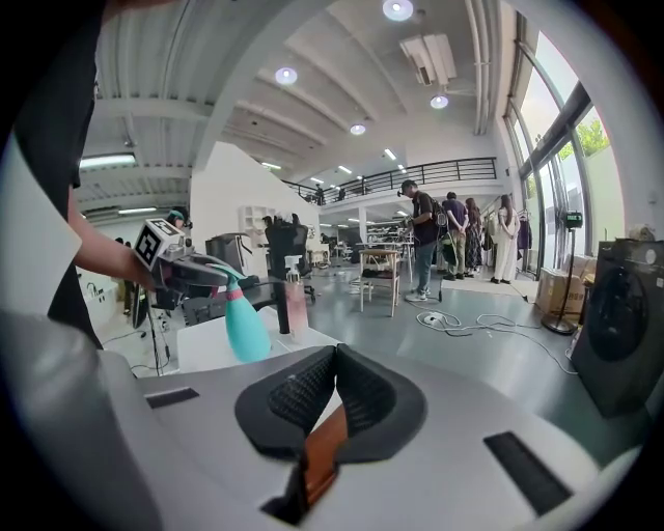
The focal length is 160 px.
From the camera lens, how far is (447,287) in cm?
234.3

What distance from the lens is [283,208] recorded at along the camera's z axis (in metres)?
4.755

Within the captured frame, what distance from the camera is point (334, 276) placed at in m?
3.797

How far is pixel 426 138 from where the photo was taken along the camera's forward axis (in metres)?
4.561

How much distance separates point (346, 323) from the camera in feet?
5.118

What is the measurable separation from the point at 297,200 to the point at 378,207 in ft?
11.451

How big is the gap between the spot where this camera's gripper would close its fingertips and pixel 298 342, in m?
0.408

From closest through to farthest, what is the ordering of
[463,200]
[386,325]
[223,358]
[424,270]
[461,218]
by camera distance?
[223,358], [386,325], [424,270], [461,218], [463,200]

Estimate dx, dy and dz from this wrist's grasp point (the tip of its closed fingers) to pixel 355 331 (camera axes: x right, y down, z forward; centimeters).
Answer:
(20.5, 54.2, 129.1)

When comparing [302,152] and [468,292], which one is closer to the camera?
[468,292]

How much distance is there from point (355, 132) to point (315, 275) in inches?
214.46

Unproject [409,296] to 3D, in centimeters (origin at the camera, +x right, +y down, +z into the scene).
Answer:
(105.8, 40.5, 207.6)

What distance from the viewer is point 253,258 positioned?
3.176 meters

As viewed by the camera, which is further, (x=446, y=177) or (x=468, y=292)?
(x=446, y=177)

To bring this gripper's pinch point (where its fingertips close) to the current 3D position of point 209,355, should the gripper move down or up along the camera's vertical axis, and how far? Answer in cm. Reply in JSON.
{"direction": "down", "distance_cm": 21.9}

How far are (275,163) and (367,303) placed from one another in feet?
31.211

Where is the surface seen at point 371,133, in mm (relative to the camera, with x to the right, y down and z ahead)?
(1707, -6046, 5739)

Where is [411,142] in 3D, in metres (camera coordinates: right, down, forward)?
(3.096, -5.003, 4.966)

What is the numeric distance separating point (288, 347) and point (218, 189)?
4.574 metres

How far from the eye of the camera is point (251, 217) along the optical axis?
12.995 ft

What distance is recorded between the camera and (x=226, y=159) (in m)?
3.266

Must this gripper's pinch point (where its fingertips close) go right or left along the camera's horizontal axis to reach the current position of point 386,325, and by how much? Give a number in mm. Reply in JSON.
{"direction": "right", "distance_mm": 524}

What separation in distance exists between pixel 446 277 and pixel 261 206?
16.547 ft

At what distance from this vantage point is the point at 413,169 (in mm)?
5204

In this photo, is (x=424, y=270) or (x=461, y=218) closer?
(x=424, y=270)

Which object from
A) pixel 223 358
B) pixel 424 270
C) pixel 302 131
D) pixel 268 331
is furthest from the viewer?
pixel 302 131

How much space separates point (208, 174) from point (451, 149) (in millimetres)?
7747
